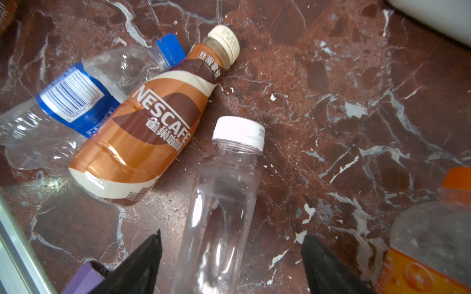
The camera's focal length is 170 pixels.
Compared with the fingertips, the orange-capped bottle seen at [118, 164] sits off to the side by 7 cm to the left.
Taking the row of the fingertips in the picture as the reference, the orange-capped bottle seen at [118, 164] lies above it.
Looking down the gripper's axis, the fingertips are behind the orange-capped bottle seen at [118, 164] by 4 cm.
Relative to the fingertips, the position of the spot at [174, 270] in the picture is lower.
